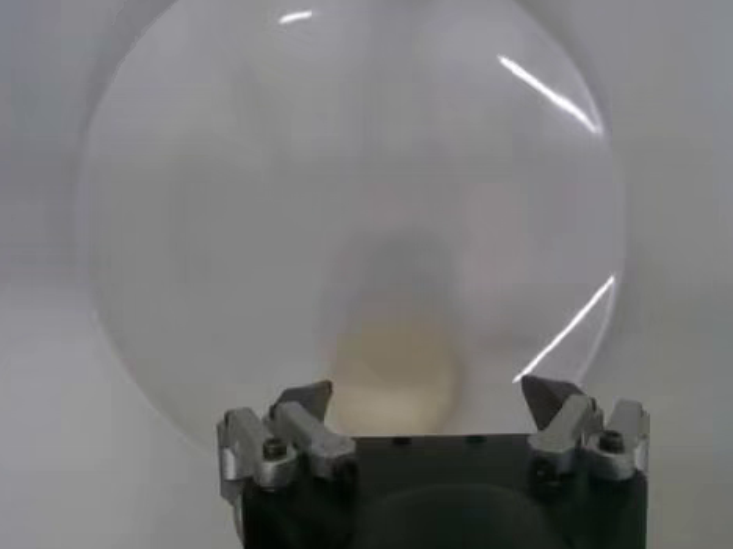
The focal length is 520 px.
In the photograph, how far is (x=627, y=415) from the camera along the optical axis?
167mm

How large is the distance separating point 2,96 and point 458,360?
11.91 inches

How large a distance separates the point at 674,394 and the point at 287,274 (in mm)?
274

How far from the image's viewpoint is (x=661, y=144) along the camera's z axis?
34.4cm

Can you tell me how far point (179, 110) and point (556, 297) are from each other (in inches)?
10.06

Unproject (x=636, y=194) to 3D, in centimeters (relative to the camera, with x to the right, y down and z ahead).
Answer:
(18.7, -5.5, 34.1)

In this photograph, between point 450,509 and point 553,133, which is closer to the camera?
point 450,509

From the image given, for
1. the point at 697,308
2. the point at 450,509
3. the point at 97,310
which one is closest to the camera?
the point at 450,509

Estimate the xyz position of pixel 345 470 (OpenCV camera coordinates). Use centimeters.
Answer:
(-0.6, 5.5, 14.5)

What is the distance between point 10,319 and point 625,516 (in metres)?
0.32

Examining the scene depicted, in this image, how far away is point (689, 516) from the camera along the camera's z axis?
335 mm

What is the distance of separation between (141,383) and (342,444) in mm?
187

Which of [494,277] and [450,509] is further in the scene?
[494,277]

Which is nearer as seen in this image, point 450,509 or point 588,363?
point 450,509

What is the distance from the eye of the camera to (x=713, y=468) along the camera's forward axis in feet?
1.11

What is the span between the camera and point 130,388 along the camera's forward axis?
1.000ft

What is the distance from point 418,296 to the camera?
0.32m

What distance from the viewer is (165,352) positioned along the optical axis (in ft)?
0.98

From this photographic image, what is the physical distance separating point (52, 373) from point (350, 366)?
0.542 ft

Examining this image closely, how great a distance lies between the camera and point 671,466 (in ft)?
1.10

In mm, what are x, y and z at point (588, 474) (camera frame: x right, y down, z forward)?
(64, 58, 142)

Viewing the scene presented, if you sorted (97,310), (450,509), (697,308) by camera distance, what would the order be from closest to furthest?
(450,509) < (97,310) < (697,308)

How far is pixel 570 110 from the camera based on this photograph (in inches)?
13.03
